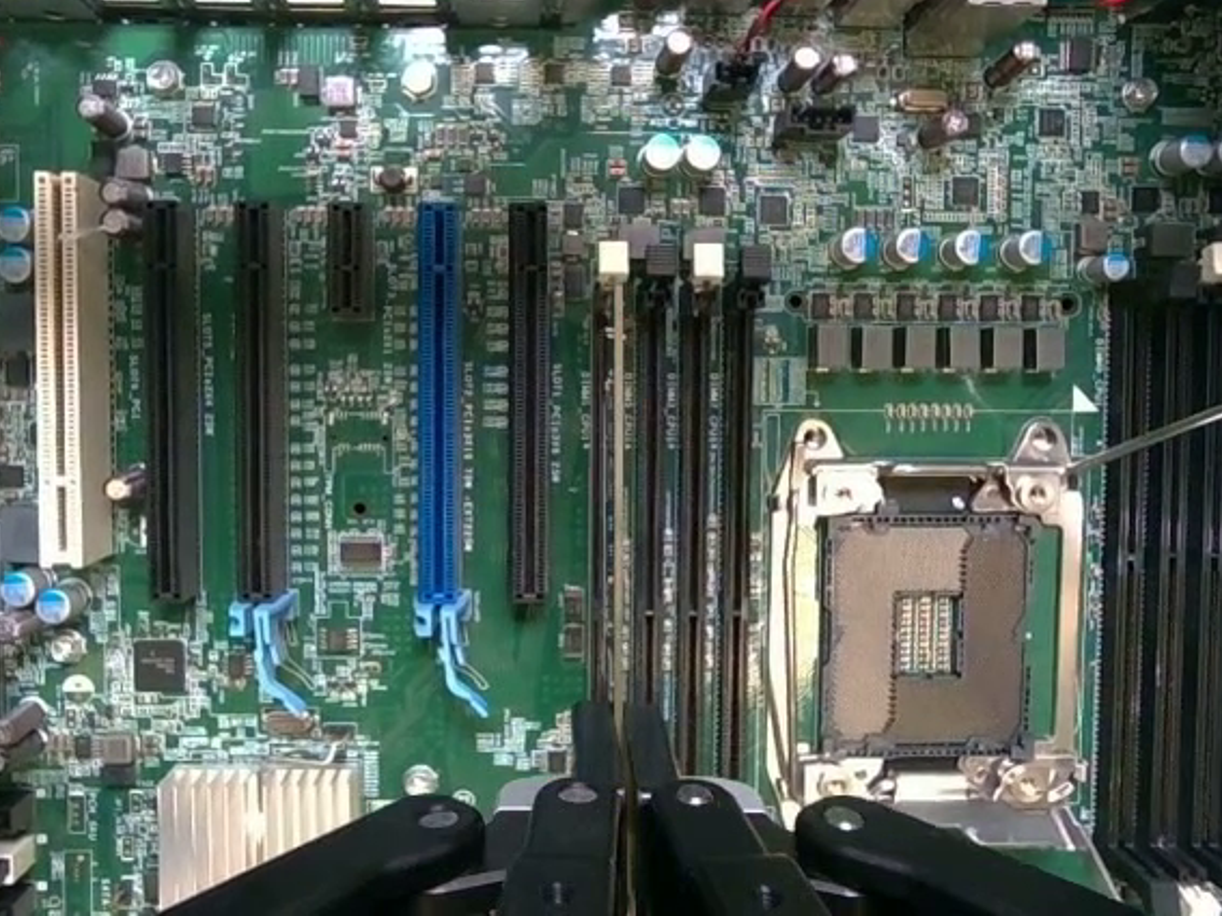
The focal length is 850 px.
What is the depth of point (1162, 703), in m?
0.203
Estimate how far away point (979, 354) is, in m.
0.198
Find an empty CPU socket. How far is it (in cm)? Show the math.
Pixel: (927, 626)
Edges: (921, 756), (927, 517)
Size in the image = sqrt((927 - 921)**2 + (756 - 517)**2) = 239 px
Physical size ~ 5.8 cm
Distance from the camera = focal length * physical size / size in the image = 850 * 5.8 / 239 = 20.6 cm
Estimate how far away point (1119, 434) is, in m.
0.204
